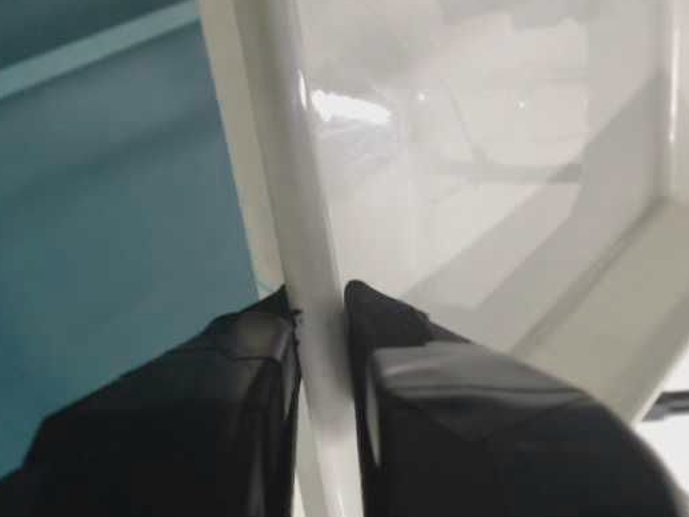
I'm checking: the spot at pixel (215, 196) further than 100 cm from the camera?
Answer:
nope
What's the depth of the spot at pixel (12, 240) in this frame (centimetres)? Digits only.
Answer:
40.6
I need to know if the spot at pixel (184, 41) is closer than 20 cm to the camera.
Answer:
nope
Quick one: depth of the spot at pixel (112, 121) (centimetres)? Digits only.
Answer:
43.9
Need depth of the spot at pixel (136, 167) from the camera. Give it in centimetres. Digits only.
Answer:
45.3
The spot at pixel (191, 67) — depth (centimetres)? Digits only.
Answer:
47.1
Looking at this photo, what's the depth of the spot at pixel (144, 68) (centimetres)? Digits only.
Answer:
44.6
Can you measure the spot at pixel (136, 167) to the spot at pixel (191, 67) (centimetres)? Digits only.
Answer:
6.6
